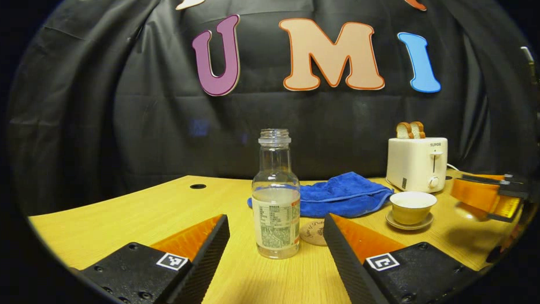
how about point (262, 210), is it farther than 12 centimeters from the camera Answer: yes
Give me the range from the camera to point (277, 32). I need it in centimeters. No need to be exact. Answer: It's about 53 centimeters away.
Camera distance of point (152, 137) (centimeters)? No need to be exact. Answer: Roughly 68 centimeters.
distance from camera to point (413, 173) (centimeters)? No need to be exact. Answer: 35 centimeters, roughly.
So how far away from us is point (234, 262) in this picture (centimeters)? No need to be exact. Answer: Roughly 22 centimeters.
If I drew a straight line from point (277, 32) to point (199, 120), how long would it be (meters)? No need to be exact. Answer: approx 0.48 meters
